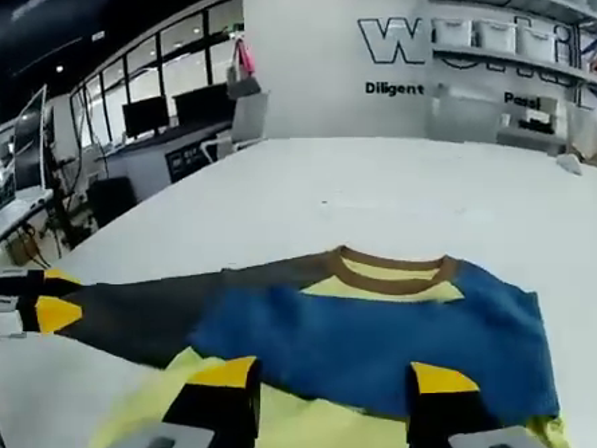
From the viewpoint of this photo, the point at (208,122) is 8.4 feet away.
Checking the point at (167,303) against the point at (407,24), the farther from the camera turns out to be the point at (407,24).
Going straight from the point at (167,303) to the point at (208,122) covers 8.6 feet.
